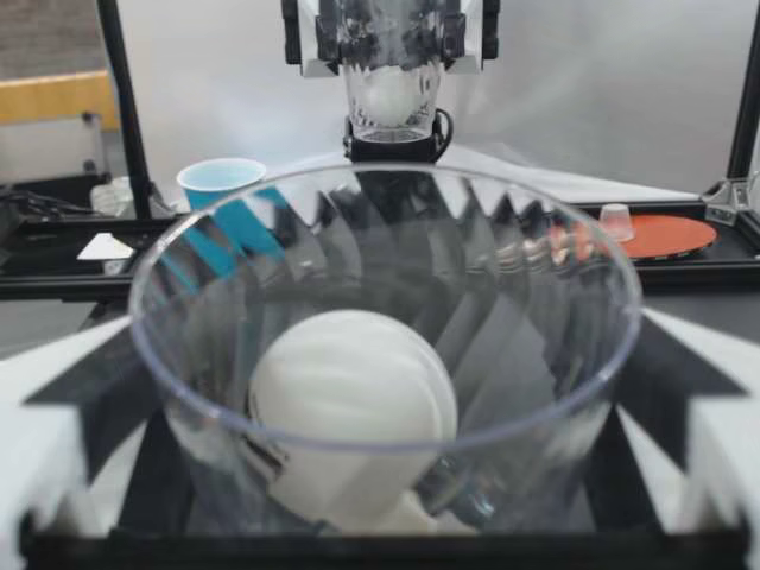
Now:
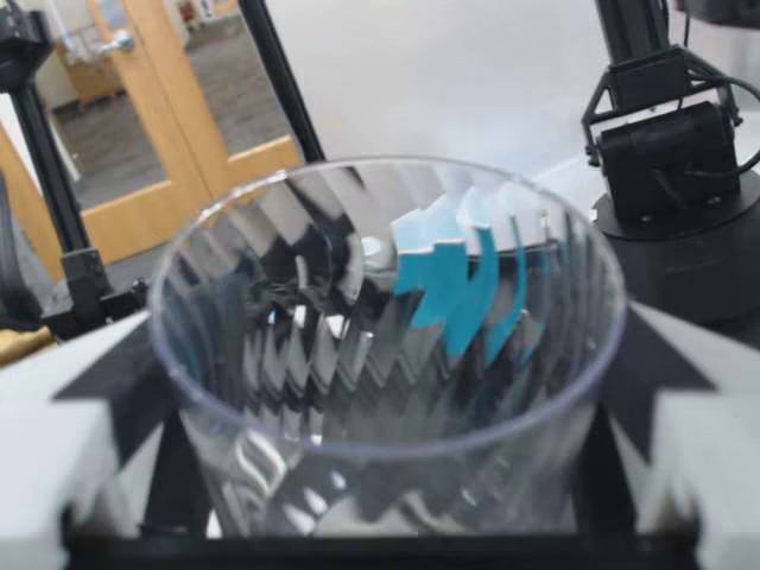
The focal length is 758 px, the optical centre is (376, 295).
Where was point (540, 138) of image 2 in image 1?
[308, 130]
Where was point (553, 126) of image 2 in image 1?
[319, 123]
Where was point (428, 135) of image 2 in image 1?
[219, 107]
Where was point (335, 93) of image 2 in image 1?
[151, 53]
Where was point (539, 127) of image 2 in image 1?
[308, 121]
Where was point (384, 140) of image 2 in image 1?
[183, 102]
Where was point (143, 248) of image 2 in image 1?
out of view
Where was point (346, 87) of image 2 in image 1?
[160, 50]
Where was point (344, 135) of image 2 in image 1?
[151, 90]
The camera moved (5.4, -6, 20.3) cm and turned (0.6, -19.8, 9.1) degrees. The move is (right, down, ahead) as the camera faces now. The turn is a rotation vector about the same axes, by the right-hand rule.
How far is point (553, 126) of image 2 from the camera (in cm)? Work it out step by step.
Same point in image 1: (319, 123)
Lens distortion: small
Without the rotation = (319, 123) rotated by (-0.6, 19.8, -9.1) degrees = (558, 117)
Shift in y = 117 - 126 = -9 px, too small to triangulate
Depth by eye ~ 89.1 cm
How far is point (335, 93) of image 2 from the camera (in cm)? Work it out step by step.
Same point in image 1: (151, 53)
Lens distortion: small
Without the rotation = (151, 53) rotated by (-0.6, 19.8, -9.1) degrees = (386, 89)
Shift in x = 386 - 335 = 51 px
Pixels from centre = 386 - 376 = 10 px
Depth = (focal length * move right - pixels from centre * move ahead) / shift = (758 * 5.4 - 10 * 20.3) / 51 = (4093.2 - 203) / 51 = 3890.2 / 51 = 76.3 cm
